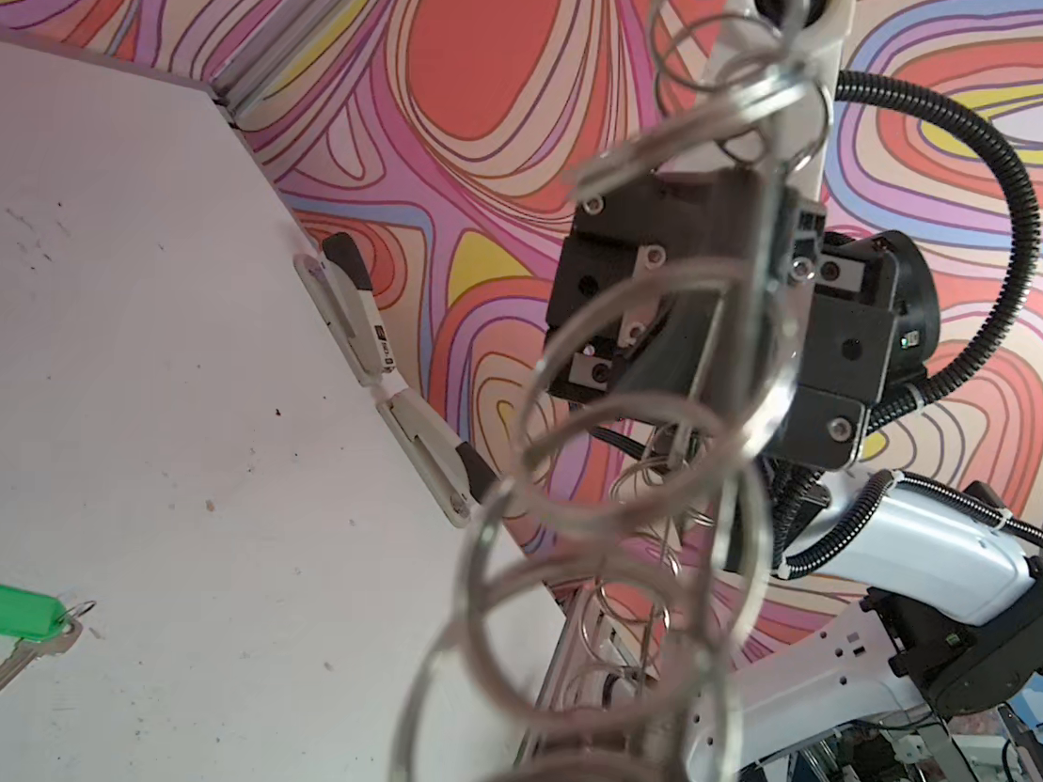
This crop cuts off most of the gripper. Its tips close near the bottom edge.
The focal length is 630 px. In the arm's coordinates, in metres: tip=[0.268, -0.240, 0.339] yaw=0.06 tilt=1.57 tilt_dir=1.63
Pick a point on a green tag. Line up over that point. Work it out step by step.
Green tag: at (1, 605)
Going straight down, the gripper lands: below the image
Error right in the image ≈ -0.060 m
Error up in the image ≈ 0.179 m
Image right, in the arm's axes = (cos(yaw), sin(yaw)) = (cos(0.06), sin(0.06)) = (0.998, 0.060)
Image up, in the arm's axes = (-sin(yaw), cos(yaw)) = (-0.060, 0.998)
Move = error right × image right + error up × image up = -0.060 × (0.998, 0.060) + 0.179 × (-0.060, 0.998) = (-0.071, 0.175) m
Target = tip + move = (0.268, -0.240) + (-0.071, 0.175) = (0.197, -0.065) m
Distance to move = √((-0.071)² + 0.175²) = 0.189 m
Lined up before moving (within 0.02 m)? 0.189 ≥ 0.02, so no
